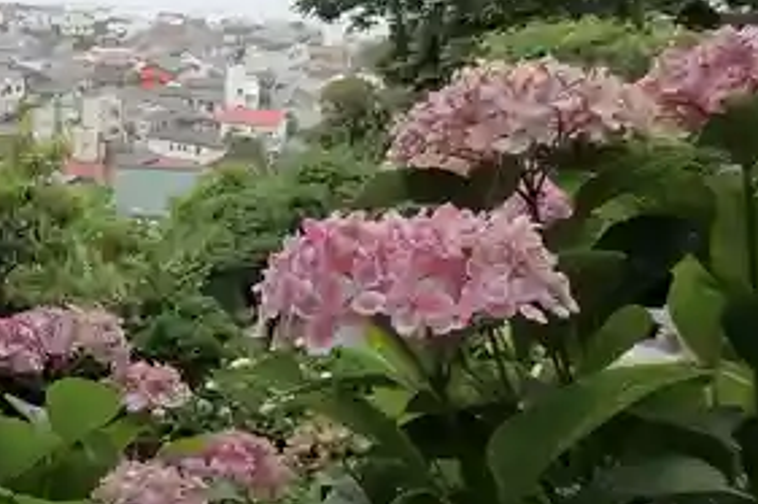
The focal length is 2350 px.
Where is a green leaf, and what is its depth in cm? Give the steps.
Position in the image: (570, 421)
Endpoints: (492, 470), (697, 367)
Size in pixels = √((697 − 492)² + (470 − 367)²) = 229 px
Actual size ≈ 11.9 cm
Distance from the camera = focal length × actual size ÷ size in pixels = 2350 × 11.9 ÷ 229 = 122.1 cm
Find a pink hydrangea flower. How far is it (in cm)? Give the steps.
Position in the image: (411, 276)
Endpoints: (257, 287), (554, 265)
Size in pixels = √((554 − 257)² + (287 − 265)²) = 298 px
Actual size ≈ 15.6 cm
Distance from the camera = focal length × actual size ÷ size in pixels = 2350 × 15.6 ÷ 298 = 123.0 cm
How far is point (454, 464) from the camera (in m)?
1.285
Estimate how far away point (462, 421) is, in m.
1.268
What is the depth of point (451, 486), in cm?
126.8
